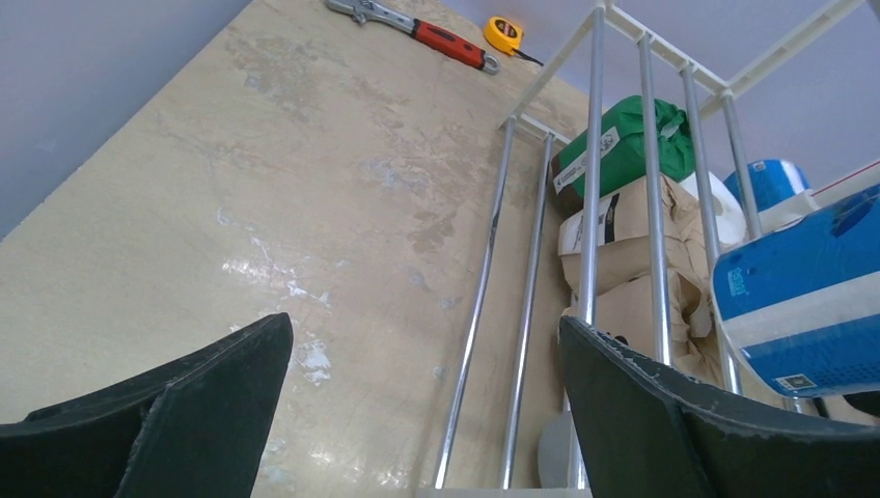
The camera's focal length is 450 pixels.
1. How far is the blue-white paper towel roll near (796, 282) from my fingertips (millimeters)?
Around 238 millimeters to the blue-white paper towel roll near (796, 282).
